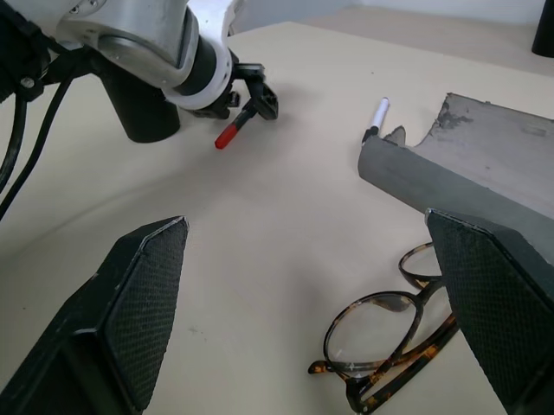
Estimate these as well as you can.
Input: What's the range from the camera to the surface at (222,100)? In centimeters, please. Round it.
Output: 31 centimeters
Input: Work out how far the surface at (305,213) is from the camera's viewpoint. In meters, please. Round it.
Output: 0.27 meters
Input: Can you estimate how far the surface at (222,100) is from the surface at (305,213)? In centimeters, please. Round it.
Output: 13 centimeters
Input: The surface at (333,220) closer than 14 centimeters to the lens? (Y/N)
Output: N
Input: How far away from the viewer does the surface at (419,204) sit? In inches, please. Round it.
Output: 10 inches
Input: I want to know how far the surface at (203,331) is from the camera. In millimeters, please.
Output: 198 millimeters
